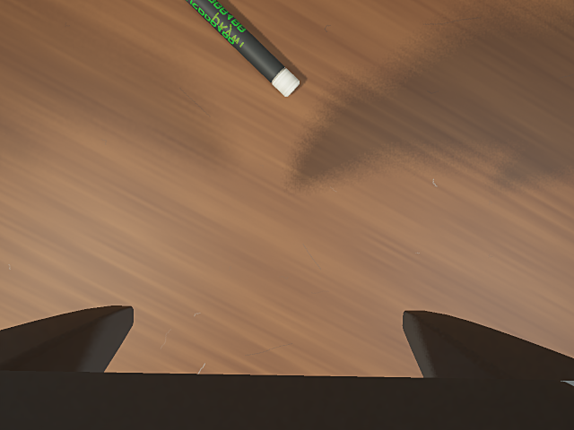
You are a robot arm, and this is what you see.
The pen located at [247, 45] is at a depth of 0.232 m.
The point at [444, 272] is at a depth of 0.264 m.
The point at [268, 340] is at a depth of 0.266 m.
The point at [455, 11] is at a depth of 0.243 m.
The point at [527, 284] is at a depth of 0.266 m.
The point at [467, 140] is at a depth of 0.253 m.
